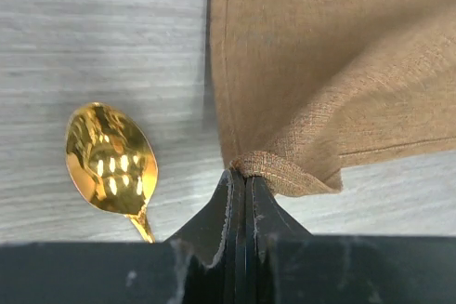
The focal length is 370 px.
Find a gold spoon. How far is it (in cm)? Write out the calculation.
Position in the image: (110, 158)
Edge pixels: (69, 172), (157, 172)
Apparent span = 157 - 69 = 88 px
Physical span ≈ 4.4 cm
Depth = focal length · physical span / apparent span = 370 · 4.4 / 88 = 18.5 cm
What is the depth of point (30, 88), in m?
0.185
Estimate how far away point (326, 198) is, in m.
0.258
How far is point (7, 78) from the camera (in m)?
0.181
